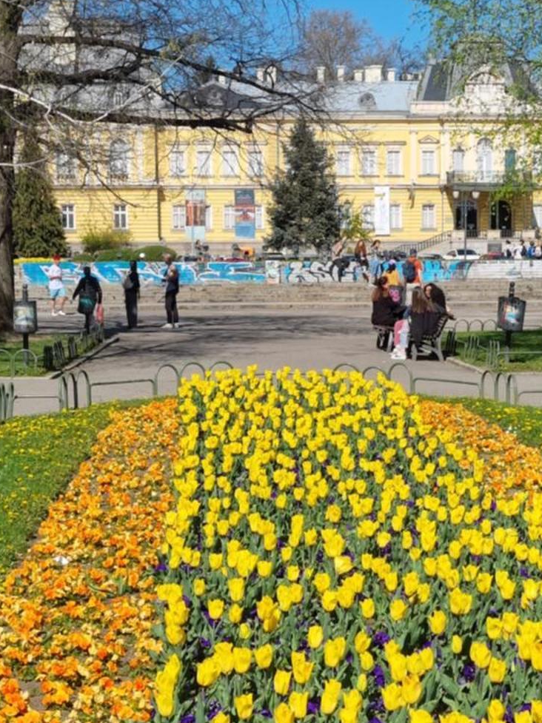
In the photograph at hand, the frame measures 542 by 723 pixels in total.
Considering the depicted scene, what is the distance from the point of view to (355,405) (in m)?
11.8

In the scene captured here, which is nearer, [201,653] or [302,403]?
[201,653]

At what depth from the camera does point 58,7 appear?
78.0 feet

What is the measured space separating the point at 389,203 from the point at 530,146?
54682 millimetres

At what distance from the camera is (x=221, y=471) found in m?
9.25

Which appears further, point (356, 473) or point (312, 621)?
point (356, 473)

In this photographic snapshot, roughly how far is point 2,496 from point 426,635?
498 cm

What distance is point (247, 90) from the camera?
29.4 metres

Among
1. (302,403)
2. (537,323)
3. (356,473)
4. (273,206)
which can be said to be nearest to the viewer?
(356,473)

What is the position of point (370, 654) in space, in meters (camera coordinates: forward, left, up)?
(5.25, -0.38, -1.13)

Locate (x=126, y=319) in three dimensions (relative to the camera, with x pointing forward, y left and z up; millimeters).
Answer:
(34995, 3610, 1047)

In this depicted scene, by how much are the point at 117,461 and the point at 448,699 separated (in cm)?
687

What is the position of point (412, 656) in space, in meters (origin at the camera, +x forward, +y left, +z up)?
(5.13, -0.53, -1.11)

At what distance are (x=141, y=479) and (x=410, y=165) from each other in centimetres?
6658

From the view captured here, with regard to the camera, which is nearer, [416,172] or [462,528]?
[462,528]

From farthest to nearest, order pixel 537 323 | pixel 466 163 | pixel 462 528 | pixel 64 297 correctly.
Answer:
pixel 466 163 > pixel 64 297 > pixel 537 323 > pixel 462 528

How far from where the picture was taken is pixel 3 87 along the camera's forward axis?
2142 centimetres

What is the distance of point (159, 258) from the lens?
58.8 meters

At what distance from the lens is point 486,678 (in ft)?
16.8

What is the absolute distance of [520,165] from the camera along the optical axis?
68.8ft

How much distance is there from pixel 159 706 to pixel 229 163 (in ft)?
203

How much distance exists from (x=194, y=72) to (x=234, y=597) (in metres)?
20.1

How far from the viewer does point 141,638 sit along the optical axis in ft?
21.8
